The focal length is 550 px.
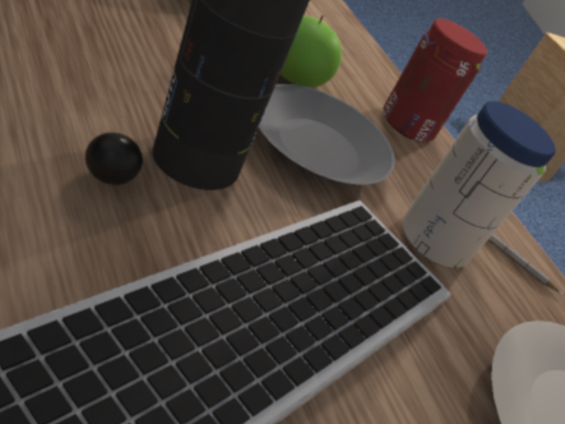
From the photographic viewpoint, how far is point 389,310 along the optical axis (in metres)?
0.44

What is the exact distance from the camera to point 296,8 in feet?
1.30

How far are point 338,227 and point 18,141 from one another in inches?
10.05

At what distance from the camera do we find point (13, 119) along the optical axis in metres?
0.48

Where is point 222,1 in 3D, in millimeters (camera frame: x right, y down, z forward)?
(-37, -140, 390)

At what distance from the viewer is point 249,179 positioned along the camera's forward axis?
1.725 feet

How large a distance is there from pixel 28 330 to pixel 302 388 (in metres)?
0.16

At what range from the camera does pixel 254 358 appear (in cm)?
36.6

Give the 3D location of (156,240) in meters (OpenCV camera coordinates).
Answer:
(-0.091, 0.022, 0.435)

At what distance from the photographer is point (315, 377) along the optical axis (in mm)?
373

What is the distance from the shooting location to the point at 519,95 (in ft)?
6.89

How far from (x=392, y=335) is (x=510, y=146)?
186mm

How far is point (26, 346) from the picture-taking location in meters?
0.33

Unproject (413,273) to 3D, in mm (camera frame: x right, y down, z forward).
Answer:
(119, 56, 484)

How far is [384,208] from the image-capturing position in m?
0.57
